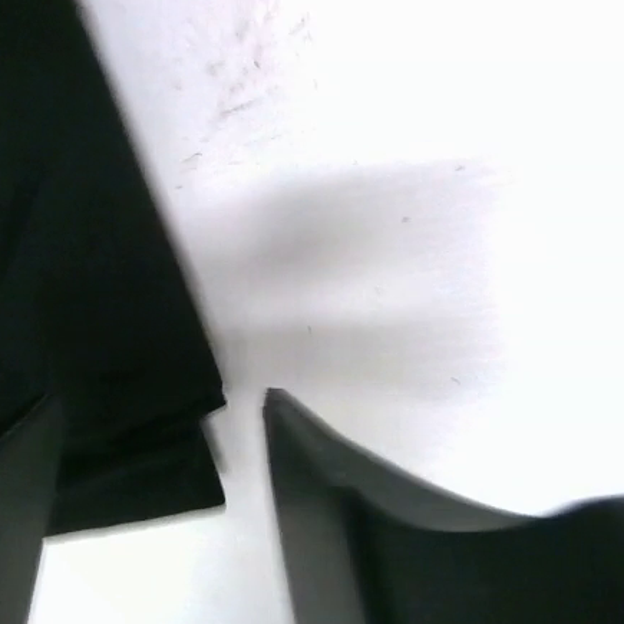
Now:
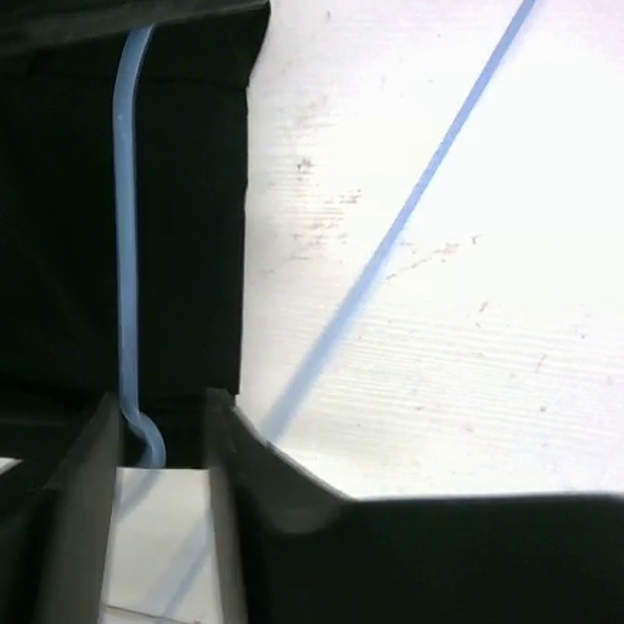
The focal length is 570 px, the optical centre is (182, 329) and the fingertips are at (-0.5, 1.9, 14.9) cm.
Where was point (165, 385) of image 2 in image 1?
[125, 413]
